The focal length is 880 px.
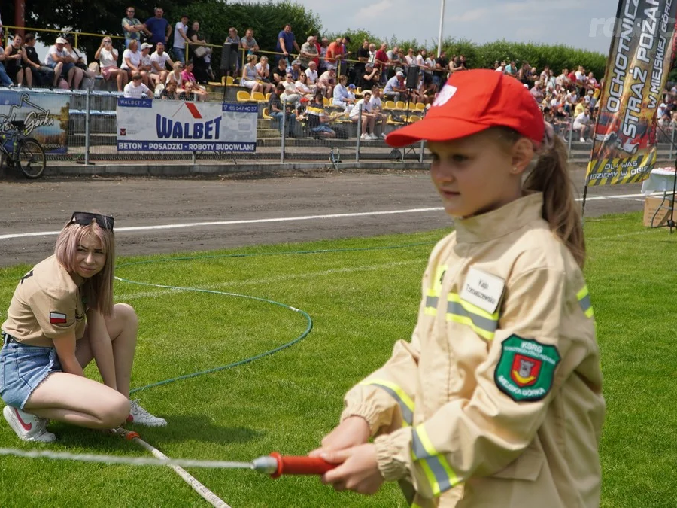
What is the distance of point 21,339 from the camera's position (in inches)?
190

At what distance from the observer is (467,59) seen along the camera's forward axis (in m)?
56.6

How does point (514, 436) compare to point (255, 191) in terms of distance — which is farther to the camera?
point (255, 191)

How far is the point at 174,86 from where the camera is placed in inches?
887

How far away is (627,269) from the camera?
10.8 metres

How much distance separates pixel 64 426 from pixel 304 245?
691cm

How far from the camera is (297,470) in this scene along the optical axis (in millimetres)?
2213

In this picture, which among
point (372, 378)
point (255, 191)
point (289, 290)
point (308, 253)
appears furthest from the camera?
point (255, 191)

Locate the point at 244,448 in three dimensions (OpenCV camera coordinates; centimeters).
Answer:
(-53, 109, 490)

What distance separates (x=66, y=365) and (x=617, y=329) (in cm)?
495

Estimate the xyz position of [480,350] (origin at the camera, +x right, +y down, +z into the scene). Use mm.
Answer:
(354, 241, 2187)

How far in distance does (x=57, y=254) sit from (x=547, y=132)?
10.3ft

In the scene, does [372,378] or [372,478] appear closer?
[372,478]

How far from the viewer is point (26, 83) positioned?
71.9 ft

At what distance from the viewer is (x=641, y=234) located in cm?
1402

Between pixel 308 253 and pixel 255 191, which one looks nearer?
pixel 308 253

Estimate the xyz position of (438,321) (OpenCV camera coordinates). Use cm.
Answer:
(27, 18, 233)

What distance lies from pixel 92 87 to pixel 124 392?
19335 mm

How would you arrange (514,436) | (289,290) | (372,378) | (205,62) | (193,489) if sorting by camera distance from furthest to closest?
1. (205,62)
2. (289,290)
3. (193,489)
4. (372,378)
5. (514,436)

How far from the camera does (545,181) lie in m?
2.40

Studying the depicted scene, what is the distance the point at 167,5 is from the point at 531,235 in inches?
1638

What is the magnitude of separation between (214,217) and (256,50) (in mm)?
17209

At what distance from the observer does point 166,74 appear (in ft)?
78.0
